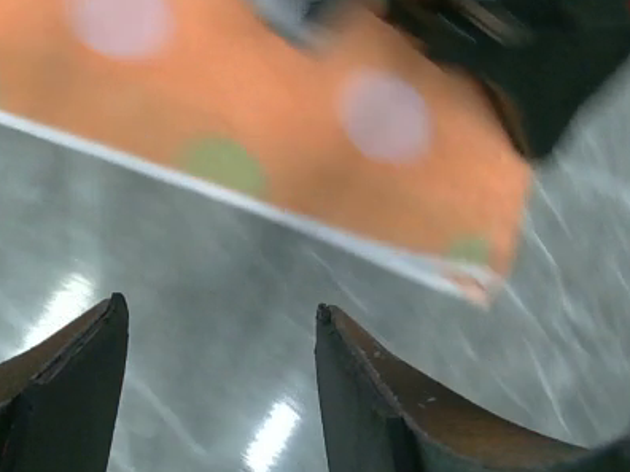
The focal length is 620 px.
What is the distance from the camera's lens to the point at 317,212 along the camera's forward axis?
0.308m

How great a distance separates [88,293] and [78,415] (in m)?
0.185

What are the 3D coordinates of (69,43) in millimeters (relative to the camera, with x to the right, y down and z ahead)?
(-115, -91, 282)

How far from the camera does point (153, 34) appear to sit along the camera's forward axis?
0.292 metres

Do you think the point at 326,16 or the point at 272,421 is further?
the point at 272,421

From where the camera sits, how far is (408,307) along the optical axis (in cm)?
31.5

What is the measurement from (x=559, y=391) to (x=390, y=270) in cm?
10.8

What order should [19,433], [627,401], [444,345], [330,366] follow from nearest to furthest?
[19,433] < [330,366] < [444,345] < [627,401]

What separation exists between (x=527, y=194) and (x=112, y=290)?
0.215 metres

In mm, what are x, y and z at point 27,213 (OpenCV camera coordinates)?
(-133, -10, 276)

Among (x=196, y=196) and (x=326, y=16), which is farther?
(x=196, y=196)

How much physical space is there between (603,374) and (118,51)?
29.3cm

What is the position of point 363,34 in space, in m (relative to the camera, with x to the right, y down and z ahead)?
(0.023, -0.100, 0.315)

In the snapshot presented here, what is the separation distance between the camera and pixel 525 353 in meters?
0.328

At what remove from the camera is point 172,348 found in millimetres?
286

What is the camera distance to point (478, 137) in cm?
32.5

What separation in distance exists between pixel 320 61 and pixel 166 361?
0.164 meters

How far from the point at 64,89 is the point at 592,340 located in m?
0.292

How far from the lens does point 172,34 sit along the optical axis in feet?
0.964

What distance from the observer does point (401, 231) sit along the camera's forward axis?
0.316m

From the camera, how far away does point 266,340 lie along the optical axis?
0.297 meters

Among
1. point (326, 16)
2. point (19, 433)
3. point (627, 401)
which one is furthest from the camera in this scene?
point (627, 401)

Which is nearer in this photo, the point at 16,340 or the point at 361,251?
the point at 16,340
